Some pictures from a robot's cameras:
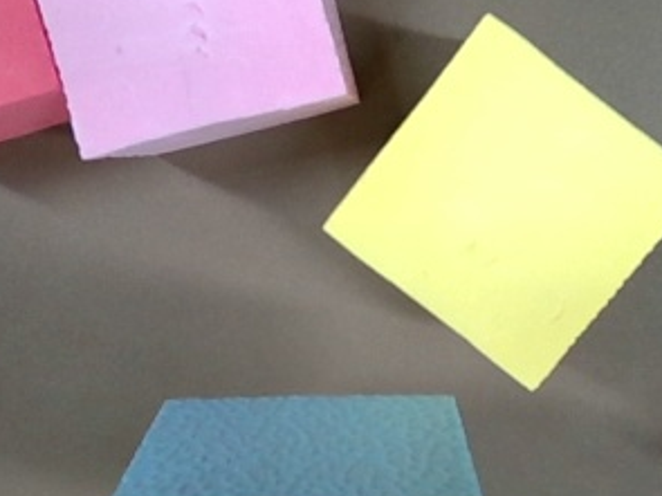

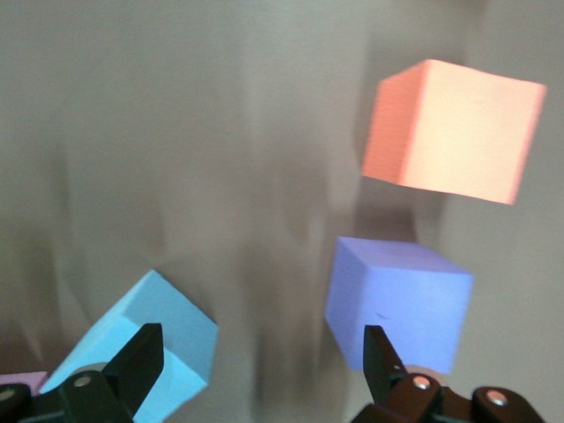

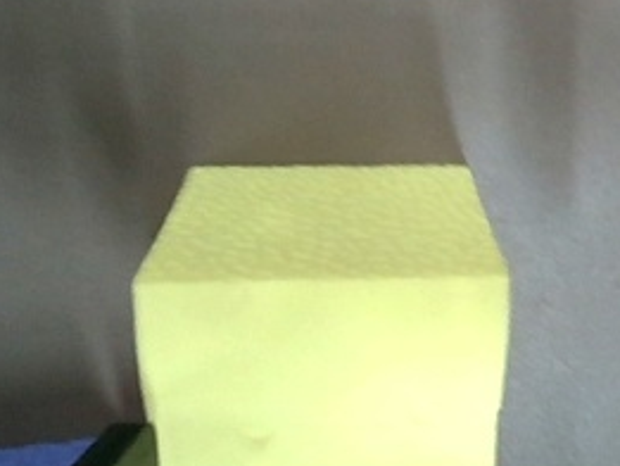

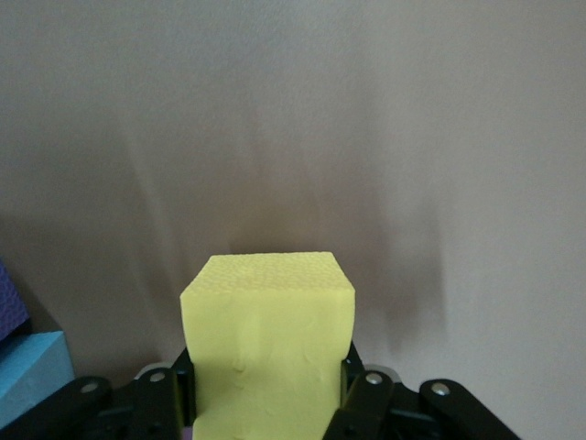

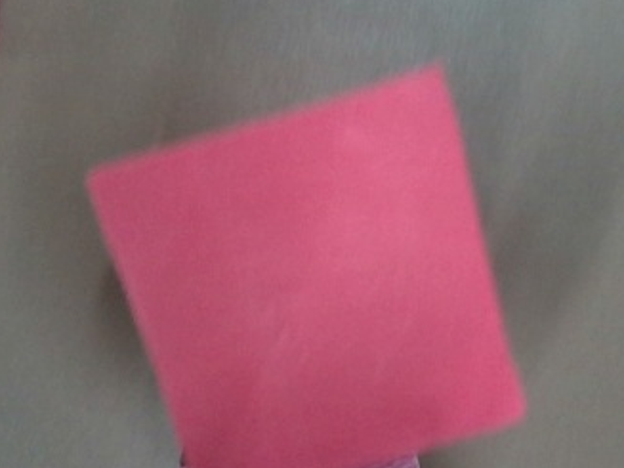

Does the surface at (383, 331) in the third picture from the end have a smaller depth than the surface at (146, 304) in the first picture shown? Yes
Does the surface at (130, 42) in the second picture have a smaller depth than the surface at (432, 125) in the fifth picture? No
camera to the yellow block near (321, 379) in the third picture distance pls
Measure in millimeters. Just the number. 153
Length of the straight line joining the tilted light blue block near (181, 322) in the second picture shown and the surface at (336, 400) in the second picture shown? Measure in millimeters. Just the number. 140
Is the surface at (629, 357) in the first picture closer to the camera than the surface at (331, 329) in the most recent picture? No
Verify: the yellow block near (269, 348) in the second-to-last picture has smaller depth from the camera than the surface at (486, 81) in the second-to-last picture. Yes
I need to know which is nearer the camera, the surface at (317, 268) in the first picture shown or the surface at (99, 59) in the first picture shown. surface at (99, 59) in the first picture shown
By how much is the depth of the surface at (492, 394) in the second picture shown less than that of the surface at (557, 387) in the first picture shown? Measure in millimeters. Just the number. 161
